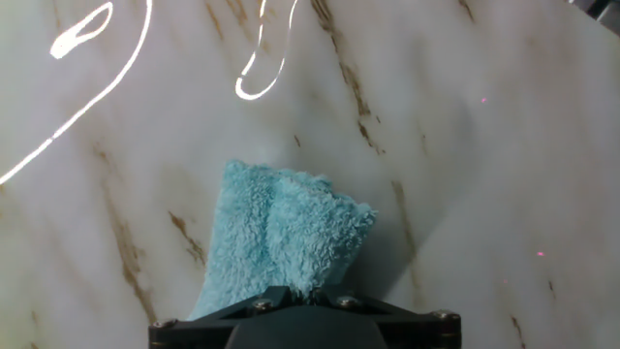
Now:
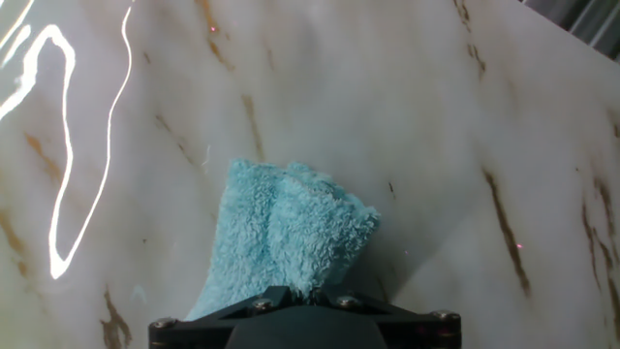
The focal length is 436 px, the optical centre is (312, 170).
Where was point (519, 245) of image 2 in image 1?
out of view
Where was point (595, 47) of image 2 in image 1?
out of view
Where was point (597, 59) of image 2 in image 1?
out of view
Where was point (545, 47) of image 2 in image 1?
out of view
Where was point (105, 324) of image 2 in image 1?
out of view
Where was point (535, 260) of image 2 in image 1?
out of view
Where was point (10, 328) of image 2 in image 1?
out of view
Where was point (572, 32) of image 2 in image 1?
out of view
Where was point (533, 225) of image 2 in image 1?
out of view
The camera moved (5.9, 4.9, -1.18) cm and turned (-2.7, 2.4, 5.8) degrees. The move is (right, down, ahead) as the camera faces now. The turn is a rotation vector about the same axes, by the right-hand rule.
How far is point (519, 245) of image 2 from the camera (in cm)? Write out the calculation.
Same point in image 1: out of view, so can't triangulate
Depth ~ 30.0 cm
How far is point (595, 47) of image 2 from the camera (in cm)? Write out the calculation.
Same point in image 1: out of view, so can't triangulate
Depth ~ 31.1 cm
